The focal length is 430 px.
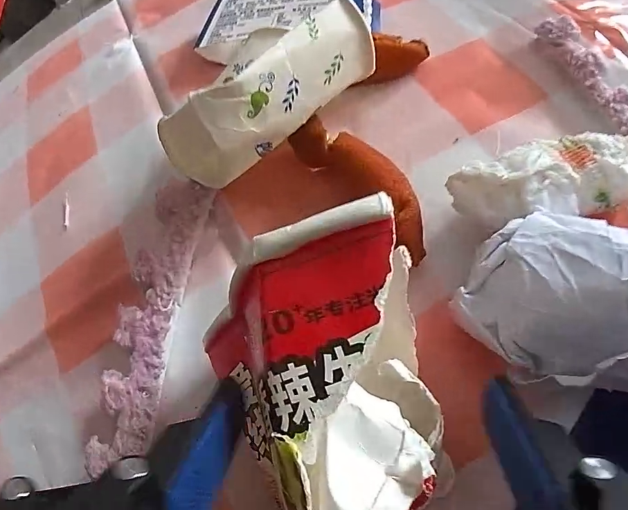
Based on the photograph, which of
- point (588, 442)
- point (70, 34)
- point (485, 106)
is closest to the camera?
point (588, 442)

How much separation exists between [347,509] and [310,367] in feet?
0.115

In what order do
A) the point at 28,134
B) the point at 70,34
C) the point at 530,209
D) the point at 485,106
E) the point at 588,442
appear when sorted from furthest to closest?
the point at 70,34 → the point at 28,134 → the point at 485,106 → the point at 530,209 → the point at 588,442

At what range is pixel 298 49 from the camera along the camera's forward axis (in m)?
0.145

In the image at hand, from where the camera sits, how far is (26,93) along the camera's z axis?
27.7 centimetres

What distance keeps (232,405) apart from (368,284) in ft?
0.162

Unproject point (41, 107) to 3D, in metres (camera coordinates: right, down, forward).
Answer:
(-0.209, -0.112, 0.261)

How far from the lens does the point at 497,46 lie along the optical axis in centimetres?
20.8

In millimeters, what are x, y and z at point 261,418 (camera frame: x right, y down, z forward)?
(-15, 43, 107)

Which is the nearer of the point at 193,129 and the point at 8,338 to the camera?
the point at 193,129

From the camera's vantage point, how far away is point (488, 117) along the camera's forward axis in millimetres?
189

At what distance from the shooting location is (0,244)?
21.1cm

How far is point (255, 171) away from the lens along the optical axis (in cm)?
19.5

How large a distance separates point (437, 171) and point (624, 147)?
85mm

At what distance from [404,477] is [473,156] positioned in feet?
0.469

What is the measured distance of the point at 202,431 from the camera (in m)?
0.090

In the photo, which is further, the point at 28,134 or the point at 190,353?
the point at 28,134

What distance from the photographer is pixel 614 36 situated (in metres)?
0.192

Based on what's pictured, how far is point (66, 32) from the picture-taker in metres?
0.308

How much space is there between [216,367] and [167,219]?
0.073 m

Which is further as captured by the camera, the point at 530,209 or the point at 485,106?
the point at 485,106

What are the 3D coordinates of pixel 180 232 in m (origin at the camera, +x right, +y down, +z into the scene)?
(-0.057, -0.010, 0.177)

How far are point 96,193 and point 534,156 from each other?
0.211 meters
